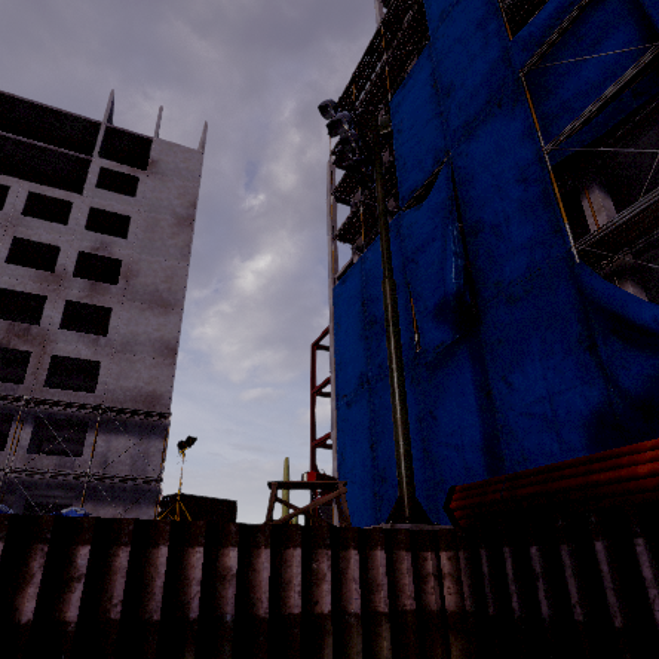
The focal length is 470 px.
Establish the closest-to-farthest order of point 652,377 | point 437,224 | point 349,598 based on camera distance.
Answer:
point 349,598 < point 652,377 < point 437,224

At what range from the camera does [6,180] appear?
107ft

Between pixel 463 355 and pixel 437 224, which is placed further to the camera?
pixel 437 224

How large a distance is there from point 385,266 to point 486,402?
734cm

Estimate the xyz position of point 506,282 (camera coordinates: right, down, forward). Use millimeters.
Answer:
(6106, -1569, 16663)

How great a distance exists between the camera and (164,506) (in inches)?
1485

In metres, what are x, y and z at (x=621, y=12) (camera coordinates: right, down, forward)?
(8.86, -9.59, 15.13)

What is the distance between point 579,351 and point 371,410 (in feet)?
38.0

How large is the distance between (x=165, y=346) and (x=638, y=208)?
27927 mm

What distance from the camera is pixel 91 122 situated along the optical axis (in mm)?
38274

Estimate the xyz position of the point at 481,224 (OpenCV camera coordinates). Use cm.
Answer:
(580, -395, 1850)

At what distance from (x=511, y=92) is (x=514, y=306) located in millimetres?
8438

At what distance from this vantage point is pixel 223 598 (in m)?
6.51

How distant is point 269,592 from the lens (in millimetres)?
6772

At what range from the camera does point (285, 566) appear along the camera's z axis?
7.11 metres

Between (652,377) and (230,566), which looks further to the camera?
(652,377)

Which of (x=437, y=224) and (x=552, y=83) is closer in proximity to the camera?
(x=552, y=83)

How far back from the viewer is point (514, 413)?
15.2 metres

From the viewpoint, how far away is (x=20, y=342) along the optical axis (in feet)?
93.8

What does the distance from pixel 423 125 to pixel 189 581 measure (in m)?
23.2

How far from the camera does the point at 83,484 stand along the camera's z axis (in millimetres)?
26743

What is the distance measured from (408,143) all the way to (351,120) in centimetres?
1334

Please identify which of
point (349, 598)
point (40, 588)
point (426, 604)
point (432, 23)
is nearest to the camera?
point (40, 588)
